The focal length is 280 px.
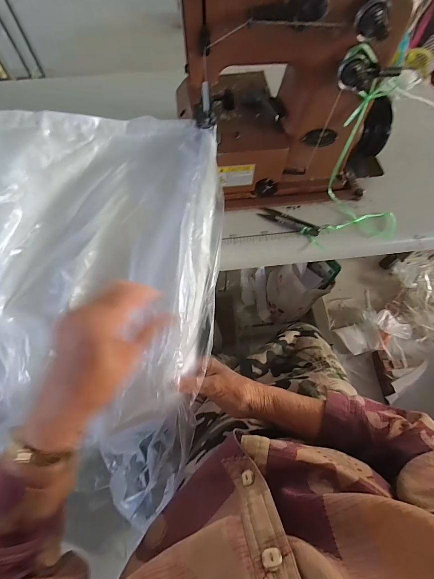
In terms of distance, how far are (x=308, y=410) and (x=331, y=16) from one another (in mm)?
441

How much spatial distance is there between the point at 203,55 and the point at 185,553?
0.48m

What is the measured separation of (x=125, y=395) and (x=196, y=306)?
0.14m

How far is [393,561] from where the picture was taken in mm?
188

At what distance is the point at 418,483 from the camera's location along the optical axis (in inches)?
10.50

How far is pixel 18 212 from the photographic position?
0.38m

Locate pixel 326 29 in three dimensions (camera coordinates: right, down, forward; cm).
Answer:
(11.5, -27.4, 29.8)

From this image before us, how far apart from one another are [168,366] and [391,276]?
119.9 centimetres

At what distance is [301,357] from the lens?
617 mm

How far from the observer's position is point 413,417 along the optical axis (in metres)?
0.37

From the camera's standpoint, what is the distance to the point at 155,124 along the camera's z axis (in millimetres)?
425

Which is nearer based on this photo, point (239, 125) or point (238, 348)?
point (239, 125)

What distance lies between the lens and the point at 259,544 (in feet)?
0.69

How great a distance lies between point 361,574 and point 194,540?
125mm

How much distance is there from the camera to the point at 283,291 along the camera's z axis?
101.5 cm

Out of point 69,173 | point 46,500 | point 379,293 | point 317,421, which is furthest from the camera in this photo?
point 379,293

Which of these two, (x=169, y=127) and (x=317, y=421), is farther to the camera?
(x=169, y=127)

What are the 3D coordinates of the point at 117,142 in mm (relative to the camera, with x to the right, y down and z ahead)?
(-144, -211, 407)

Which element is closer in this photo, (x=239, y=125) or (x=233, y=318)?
(x=239, y=125)

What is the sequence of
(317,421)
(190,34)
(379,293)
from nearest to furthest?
1. (190,34)
2. (317,421)
3. (379,293)

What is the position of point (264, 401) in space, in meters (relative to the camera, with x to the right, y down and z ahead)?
(0.062, 0.146, 0.369)

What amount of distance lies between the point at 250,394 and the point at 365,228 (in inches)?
12.61

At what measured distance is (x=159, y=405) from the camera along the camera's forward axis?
0.36 m
